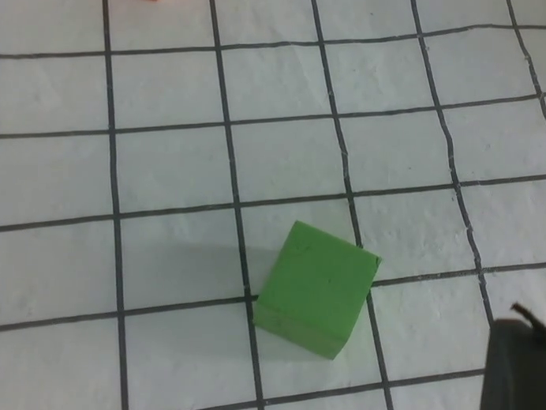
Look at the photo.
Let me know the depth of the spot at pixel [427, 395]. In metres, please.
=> 0.273 metres
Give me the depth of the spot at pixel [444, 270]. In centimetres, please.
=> 29.3 centimetres
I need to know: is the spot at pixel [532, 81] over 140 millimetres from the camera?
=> yes
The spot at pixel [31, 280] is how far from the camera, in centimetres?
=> 27.7 centimetres
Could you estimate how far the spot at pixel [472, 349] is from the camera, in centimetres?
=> 28.1 centimetres
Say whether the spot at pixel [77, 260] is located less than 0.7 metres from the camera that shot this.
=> yes
